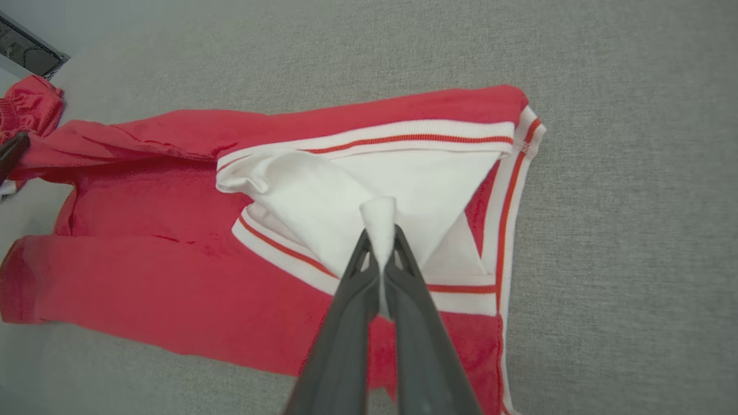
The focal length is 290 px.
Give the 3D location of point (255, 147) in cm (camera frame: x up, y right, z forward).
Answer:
(3.7, -7.0, 18.4)

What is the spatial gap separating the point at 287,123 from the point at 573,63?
18.3cm

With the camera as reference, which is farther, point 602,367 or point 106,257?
point 106,257

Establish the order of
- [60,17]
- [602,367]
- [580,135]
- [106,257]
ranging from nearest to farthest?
[602,367] → [580,135] → [106,257] → [60,17]

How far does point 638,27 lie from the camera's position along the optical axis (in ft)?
0.579

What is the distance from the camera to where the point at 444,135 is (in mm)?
144

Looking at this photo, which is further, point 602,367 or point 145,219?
point 145,219

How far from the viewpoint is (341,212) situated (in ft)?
0.478

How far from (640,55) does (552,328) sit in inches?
6.71

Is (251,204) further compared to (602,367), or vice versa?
(251,204)

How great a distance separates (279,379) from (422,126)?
0.166 metres

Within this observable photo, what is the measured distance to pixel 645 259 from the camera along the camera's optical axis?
13.5cm

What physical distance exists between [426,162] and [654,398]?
14.5cm

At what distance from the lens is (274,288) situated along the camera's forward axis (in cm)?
17.4

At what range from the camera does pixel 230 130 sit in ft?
0.644

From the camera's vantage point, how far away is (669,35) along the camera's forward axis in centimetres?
16.9

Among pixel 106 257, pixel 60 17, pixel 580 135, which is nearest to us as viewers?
pixel 580 135

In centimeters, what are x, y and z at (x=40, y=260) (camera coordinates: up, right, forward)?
(-4.8, -29.9, 25.5)

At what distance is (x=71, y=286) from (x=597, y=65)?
0.409 m

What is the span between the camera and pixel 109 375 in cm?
22.0

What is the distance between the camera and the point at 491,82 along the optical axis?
0.189 meters

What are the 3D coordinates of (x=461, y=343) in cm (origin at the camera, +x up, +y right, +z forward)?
(-5.9, 4.0, 12.7)

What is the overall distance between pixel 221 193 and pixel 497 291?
194 millimetres
